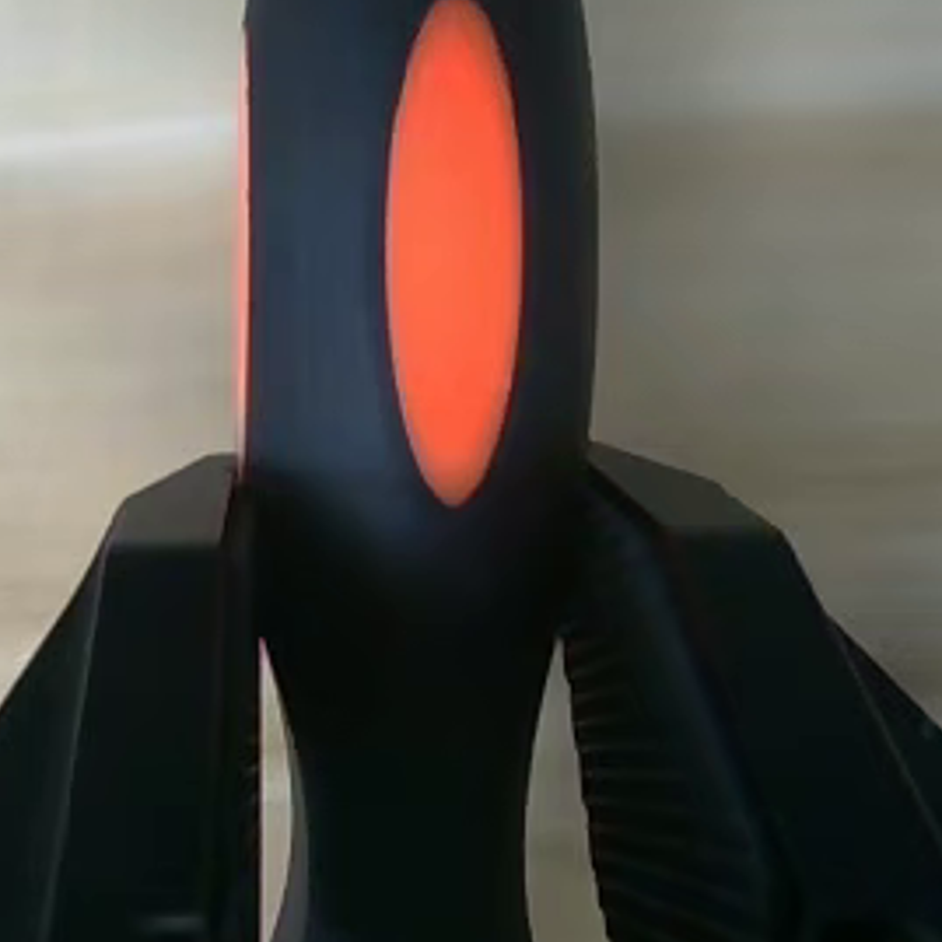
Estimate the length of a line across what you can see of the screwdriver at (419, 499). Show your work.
Physical size ≈ 2.1 cm
Opposite edges: (250, 499), (579, 499)
Apparent size = 579 - 250 = 329 px
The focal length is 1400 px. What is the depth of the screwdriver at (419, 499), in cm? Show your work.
Depth = focal length * physical size / apparent size = 1400 * 2.1 / 329 = 8.9 cm
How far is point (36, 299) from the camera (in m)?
0.162
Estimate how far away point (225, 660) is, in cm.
7.0
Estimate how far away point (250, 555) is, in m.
0.083
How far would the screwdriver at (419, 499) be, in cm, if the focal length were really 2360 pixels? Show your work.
Depth = focal length * physical size / apparent size = 2360 * 2.1 / 329 = 15.1 cm
